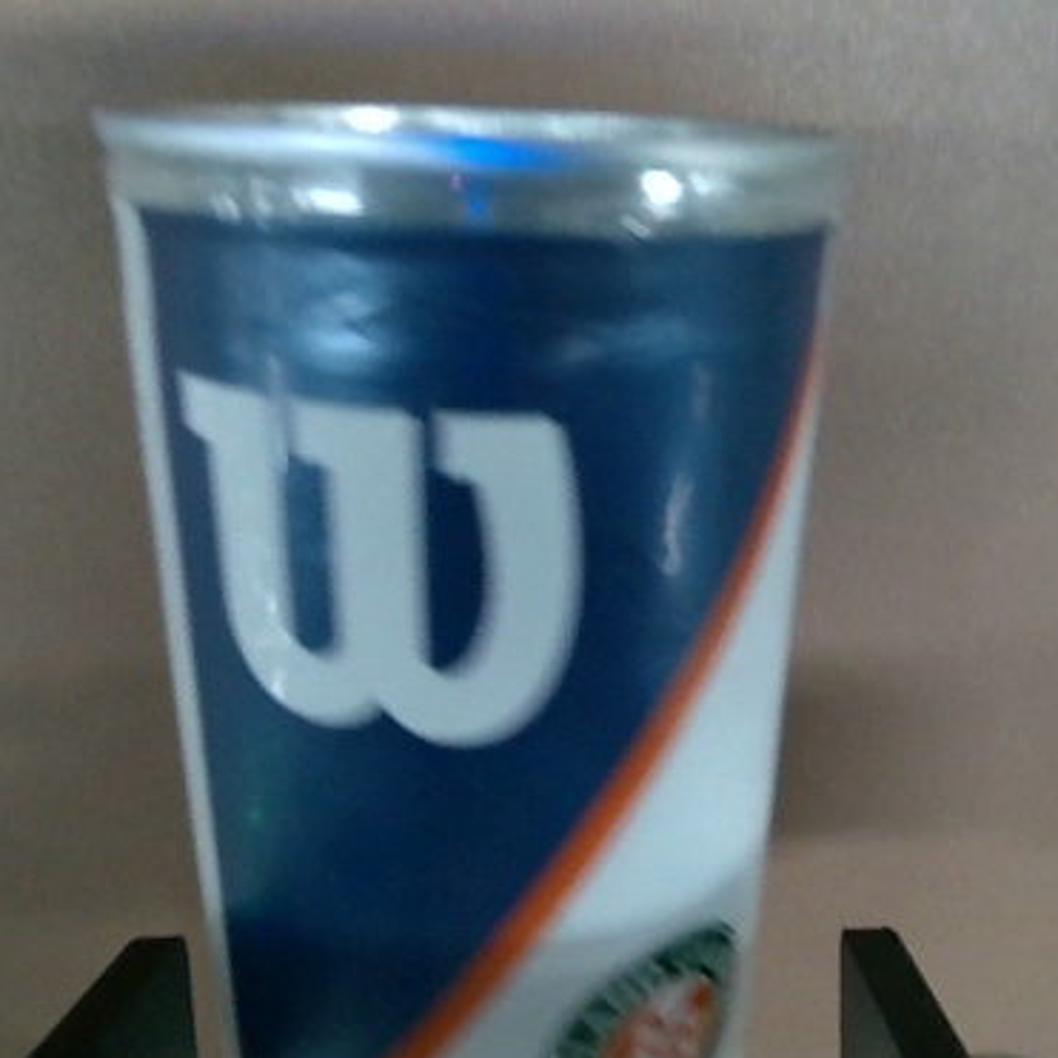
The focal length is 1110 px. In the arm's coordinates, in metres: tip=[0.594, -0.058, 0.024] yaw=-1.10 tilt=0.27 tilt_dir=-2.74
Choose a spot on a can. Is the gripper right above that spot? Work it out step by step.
Can: at (480, 360)
Going straight down, the gripper lands at: (519, 950)
Gap right in the picture ≈ 0.002 m
Gap up in the picture ≈ 0.095 m
Picture right, in the arm's axes = (cos(yaw), sin(yaw)) = (cos(-1.10), sin(-1.10)) = (0.454, -0.891)
Picture up, in the arm's axes = (-sin(yaw), cos(yaw)) = (0.891, 0.454)
Move = gap right × picture right + gap up × picture up = 0.002 × (0.454, -0.891) + 0.095 × (0.891, 0.454) = (0.086, 0.041) m
Target = tip + move = (0.594, -0.058) + (0.086, 0.041) = (0.680, -0.017) m
Length of the move = √(0.086² + 0.041²) = 0.095 m
Lined up (within 0.02 m)? 0.095 ≥ 0.02, so no
